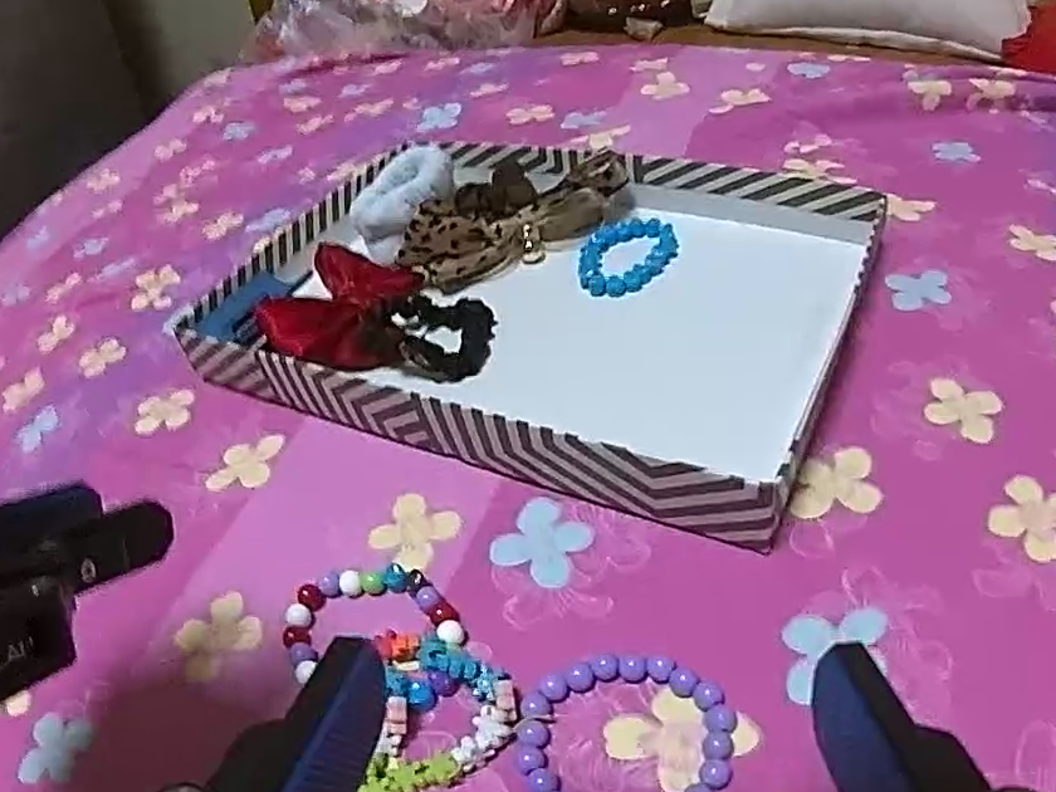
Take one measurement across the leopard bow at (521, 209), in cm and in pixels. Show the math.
Actual span ~ 13.4 cm
Edges: (409, 267), (621, 158)
Span in pixels = sqrt((621 - 409)**2 + (267 - 158)**2) = 238 px
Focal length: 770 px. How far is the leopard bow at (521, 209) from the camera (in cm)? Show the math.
Distance = focal length * actual span / span in pixels = 770 * 13.4 / 238 = 43.4 cm
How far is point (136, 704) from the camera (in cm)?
25.4
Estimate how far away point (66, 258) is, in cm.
58.9
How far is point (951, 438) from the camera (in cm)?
29.8
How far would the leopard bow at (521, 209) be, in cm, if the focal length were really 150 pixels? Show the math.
Distance = focal length * actual span / span in pixels = 150 * 13.4 / 238 = 8.4 cm
